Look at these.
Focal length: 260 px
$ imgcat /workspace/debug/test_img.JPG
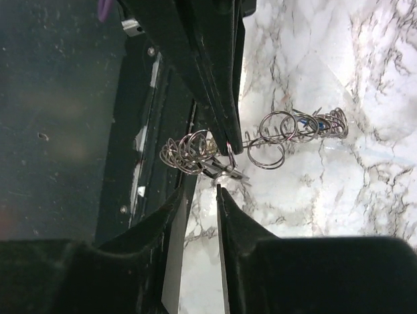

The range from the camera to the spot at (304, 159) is 0.325 meters.
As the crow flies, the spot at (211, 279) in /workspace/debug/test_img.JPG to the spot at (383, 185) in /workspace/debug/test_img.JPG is 0.253 meters.
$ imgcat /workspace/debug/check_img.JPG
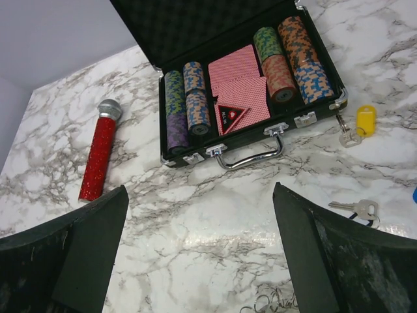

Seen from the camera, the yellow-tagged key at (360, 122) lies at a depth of 0.343 meters.
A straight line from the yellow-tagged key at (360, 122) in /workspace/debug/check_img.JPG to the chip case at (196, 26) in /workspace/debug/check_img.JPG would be 0.331 meters long.
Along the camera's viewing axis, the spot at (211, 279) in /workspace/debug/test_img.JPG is 0.372 meters out.
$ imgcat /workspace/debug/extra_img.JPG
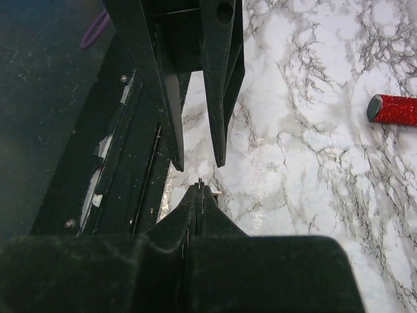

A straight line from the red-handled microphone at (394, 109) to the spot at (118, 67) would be 0.429 meters long.
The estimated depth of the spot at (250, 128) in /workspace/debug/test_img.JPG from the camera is 0.345 meters.
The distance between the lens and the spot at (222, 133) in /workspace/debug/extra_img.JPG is 0.146 meters.
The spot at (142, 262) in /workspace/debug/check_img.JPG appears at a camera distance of 0.423 meters.
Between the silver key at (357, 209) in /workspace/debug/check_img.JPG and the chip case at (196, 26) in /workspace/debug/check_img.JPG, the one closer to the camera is the silver key.
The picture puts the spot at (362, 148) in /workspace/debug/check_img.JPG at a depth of 0.333 meters.
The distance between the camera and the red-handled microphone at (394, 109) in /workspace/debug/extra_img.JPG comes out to 0.353 meters.
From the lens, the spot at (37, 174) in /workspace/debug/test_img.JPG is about 0.460 meters away.
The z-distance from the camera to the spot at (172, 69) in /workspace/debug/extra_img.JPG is 0.156 meters.
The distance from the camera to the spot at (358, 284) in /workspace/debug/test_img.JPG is 0.030 meters.
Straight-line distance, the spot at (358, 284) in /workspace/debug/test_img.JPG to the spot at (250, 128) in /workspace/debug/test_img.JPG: 0.321 meters.
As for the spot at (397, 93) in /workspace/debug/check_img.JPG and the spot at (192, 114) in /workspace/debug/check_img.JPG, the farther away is the spot at (192, 114) in /workspace/debug/check_img.JPG.
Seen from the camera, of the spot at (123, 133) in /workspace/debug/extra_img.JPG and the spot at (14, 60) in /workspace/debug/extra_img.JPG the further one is the spot at (14, 60) in /workspace/debug/extra_img.JPG.
